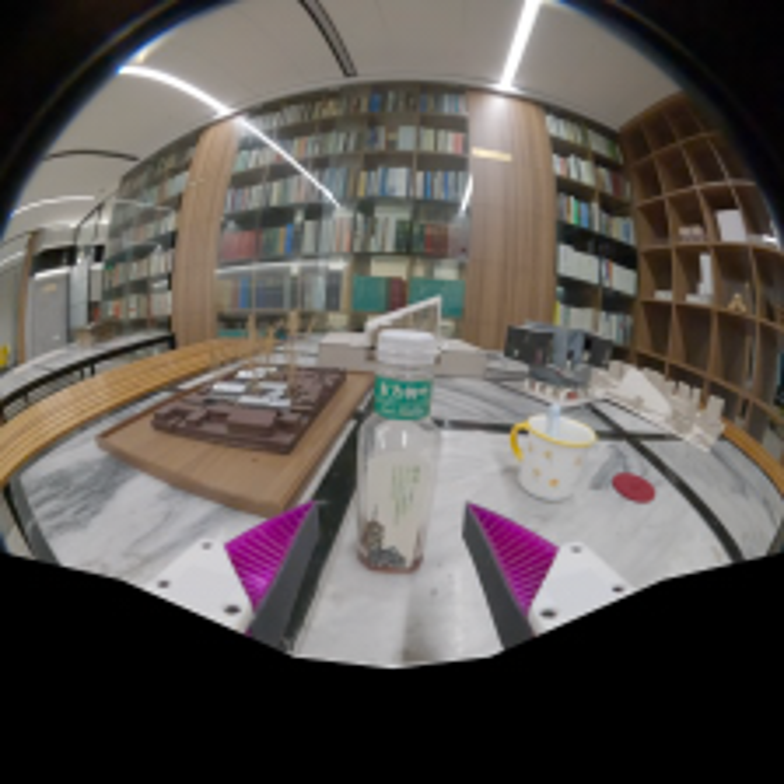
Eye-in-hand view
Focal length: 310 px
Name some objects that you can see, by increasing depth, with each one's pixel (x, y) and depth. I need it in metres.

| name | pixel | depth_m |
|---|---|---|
| clear plastic bottle | [400, 442] | 0.209 |
| white mug | [551, 467] | 0.338 |
| wooden board | [264, 484] | 0.341 |
| red round coaster | [628, 484] | 0.364 |
| brown architectural model | [274, 411] | 0.446 |
| white architectural model | [565, 397] | 0.771 |
| white architectural model | [355, 351] | 0.925 |
| wooden bookshelf | [589, 169] | 1.727 |
| book | [407, 134] | 1.911 |
| wooden bookshelf | [344, 208] | 2.178 |

